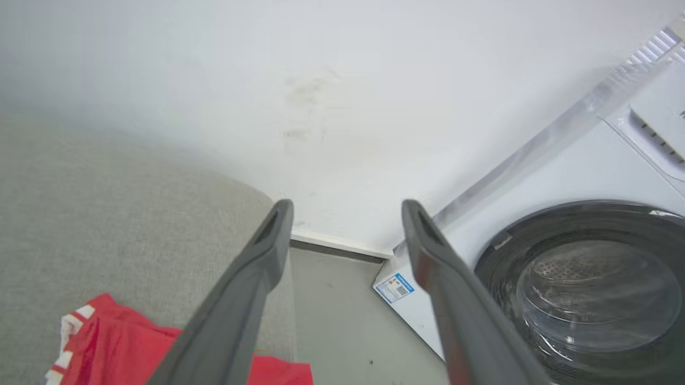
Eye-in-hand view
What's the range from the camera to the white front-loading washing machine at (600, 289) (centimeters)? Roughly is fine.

Around 55 centimeters.

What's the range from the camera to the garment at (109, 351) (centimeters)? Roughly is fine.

Around 19 centimeters.

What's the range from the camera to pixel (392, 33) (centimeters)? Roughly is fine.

Around 44 centimeters.

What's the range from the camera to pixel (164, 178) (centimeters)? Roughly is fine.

Around 35 centimeters.

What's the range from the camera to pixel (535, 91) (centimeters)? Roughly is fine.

Around 55 centimeters.

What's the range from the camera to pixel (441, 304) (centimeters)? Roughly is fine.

Around 7 centimeters.

